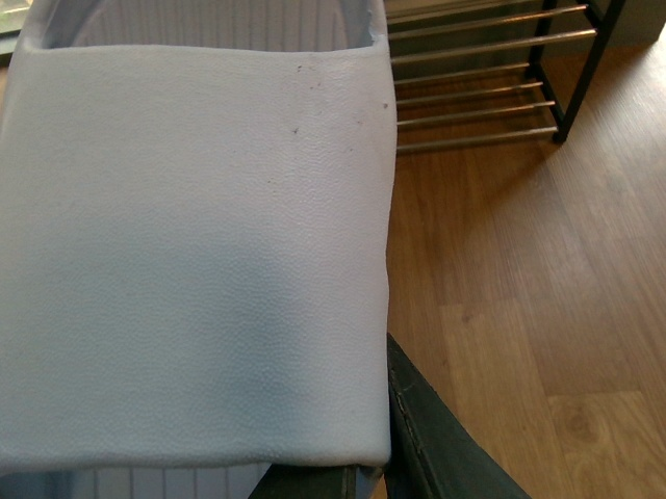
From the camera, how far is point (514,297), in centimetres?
~53.2 centimetres
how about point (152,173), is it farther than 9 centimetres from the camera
no
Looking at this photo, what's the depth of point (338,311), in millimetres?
~67 millimetres
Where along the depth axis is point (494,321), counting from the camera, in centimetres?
~52.0 centimetres
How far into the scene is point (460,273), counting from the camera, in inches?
~22.0 inches
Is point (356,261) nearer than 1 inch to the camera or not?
no
